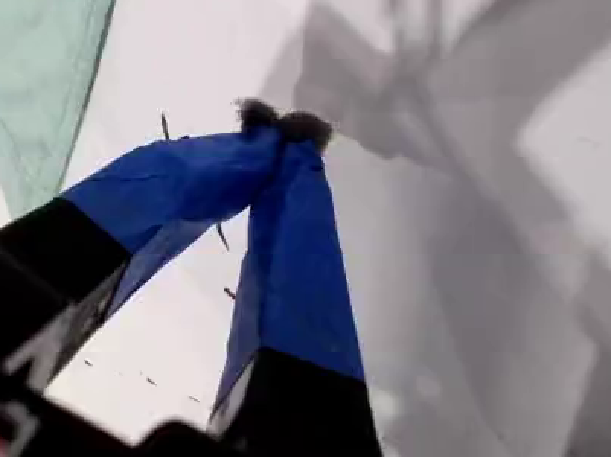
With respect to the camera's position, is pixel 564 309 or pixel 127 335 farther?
pixel 127 335

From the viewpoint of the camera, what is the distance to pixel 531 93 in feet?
0.460

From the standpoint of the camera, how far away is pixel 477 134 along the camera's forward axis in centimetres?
15.1

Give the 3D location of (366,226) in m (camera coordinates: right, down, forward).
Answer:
(0.014, -0.001, 0.178)

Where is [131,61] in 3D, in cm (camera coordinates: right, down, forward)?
(-4.7, -4.5, 20.0)

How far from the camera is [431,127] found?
156mm

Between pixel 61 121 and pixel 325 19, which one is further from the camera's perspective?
pixel 61 121

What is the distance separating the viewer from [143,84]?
20.1 cm

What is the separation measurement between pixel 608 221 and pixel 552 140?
0.060ft

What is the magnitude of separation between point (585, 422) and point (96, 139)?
153 mm

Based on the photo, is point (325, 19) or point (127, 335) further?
point (127, 335)

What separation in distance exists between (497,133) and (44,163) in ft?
0.515

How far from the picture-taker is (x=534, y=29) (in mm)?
135

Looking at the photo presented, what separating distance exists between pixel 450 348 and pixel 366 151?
0.170 feet

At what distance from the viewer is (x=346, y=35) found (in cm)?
15.7

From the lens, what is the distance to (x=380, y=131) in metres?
0.163

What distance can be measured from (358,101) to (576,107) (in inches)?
1.79

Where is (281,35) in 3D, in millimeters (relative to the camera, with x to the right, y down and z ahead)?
(-5, -43, 167)

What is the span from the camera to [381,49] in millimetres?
154

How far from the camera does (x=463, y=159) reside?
0.155 meters

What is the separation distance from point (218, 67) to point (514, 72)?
74 millimetres
